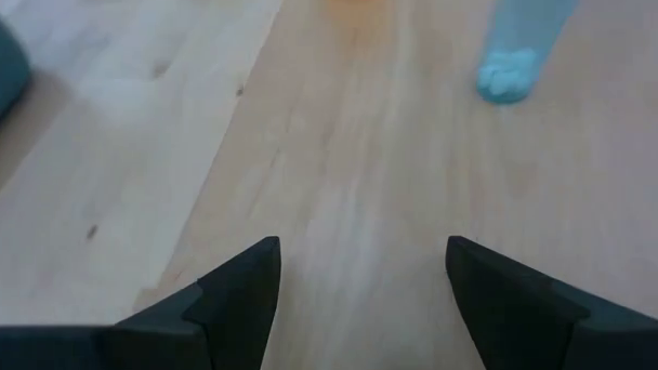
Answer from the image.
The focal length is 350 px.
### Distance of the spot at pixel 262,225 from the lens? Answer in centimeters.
about 12.8 centimetres

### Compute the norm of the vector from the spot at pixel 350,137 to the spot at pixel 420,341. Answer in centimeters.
about 7.9 centimetres

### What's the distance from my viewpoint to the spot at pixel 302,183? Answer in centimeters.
about 13.4 centimetres

